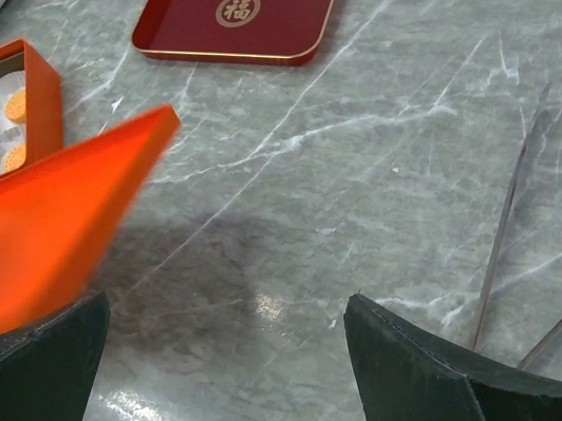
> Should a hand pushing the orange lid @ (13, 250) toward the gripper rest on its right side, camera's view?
No
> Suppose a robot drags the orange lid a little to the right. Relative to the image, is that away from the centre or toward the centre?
Toward the centre
